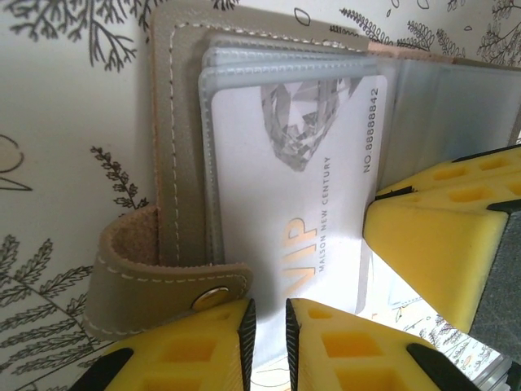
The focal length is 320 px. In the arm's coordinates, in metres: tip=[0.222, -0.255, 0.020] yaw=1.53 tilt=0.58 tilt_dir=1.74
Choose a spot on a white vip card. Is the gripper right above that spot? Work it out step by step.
White vip card: at (297, 144)
Where the gripper would land: (267, 309)
Gap right in the image: about 0.008 m
Gap up in the image: about 0.049 m
Image right, in the arm's axes = (cos(yaw), sin(yaw)) = (cos(1.53), sin(1.53)) = (0.041, 0.999)
Image up, in the arm's axes = (-sin(yaw), cos(yaw)) = (-0.999, 0.041)
Move = gap right * image right + gap up * image up = 0.008 * (0.041, 0.999) + 0.049 * (-0.999, 0.041) = (-0.049, 0.010) m
Target = tip + move = (0.222, -0.255) + (-0.049, 0.010) = (0.173, -0.245) m
Distance to move = sqrt((-0.049)^2 + 0.010^2) = 0.050 m
Lined up (within 0.02 m)? 0.050 >= 0.02, so no
